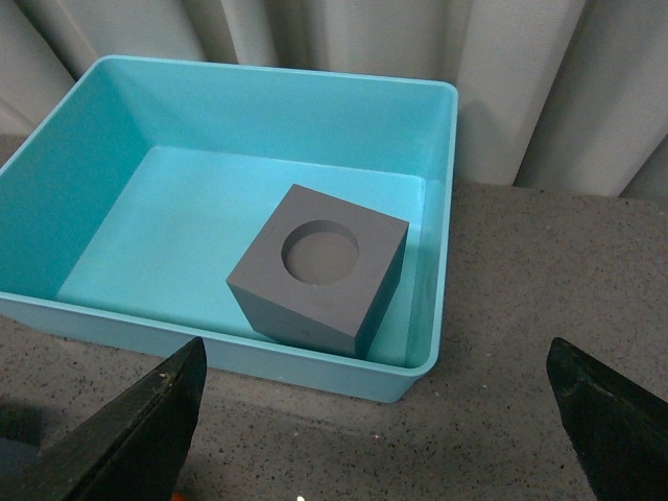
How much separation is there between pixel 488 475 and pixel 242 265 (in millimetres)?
206

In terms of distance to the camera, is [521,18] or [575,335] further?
[575,335]

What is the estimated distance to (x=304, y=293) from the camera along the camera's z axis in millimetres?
250

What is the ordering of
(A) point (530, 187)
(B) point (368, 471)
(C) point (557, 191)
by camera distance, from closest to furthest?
(B) point (368, 471), (C) point (557, 191), (A) point (530, 187)

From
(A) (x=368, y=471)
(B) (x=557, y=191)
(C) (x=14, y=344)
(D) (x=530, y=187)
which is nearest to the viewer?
(A) (x=368, y=471)

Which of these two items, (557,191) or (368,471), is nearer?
(368,471)

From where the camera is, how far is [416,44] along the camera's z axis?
0.336 m

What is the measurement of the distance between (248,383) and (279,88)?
24.4 centimetres

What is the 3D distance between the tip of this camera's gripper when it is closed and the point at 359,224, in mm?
182

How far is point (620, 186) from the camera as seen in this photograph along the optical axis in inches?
14.88

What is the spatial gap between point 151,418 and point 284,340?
225 mm

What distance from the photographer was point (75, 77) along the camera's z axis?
0.419 metres

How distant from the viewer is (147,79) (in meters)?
0.377

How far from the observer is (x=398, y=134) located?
369mm

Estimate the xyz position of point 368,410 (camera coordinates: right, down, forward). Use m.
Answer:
(0.024, 0.108, 0.289)

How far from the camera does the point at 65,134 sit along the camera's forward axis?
0.342 metres

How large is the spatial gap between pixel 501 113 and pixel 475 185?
7.8 cm

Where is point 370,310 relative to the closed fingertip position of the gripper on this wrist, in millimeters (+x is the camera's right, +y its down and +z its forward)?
(13, 11, 151)

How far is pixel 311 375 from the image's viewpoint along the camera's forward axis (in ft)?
0.823

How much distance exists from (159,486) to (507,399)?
266 millimetres

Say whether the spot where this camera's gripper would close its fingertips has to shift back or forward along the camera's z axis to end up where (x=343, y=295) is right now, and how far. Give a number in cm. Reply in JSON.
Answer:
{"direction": "forward", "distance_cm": 14.7}

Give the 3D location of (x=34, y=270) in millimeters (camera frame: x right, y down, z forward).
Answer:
(-237, 12, 326)

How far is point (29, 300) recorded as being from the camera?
0.236 m

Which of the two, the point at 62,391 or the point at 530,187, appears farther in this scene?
the point at 530,187

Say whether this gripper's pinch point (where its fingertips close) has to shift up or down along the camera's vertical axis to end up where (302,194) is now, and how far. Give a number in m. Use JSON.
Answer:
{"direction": "up", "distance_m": 0.065}

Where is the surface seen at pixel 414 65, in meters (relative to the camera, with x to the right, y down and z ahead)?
(0.068, -0.162, 0.351)

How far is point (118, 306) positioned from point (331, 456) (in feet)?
0.687
